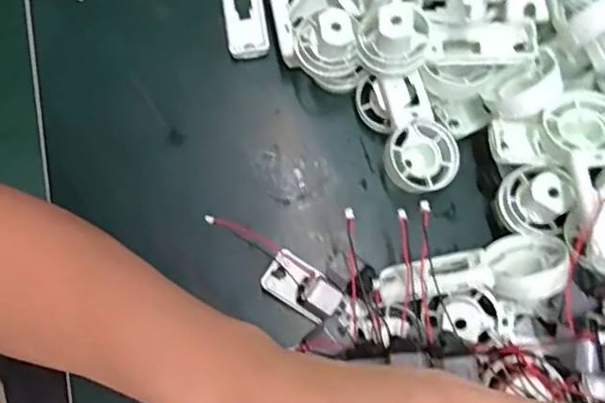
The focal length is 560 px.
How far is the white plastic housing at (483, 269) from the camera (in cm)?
28.9
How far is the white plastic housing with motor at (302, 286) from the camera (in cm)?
31.0
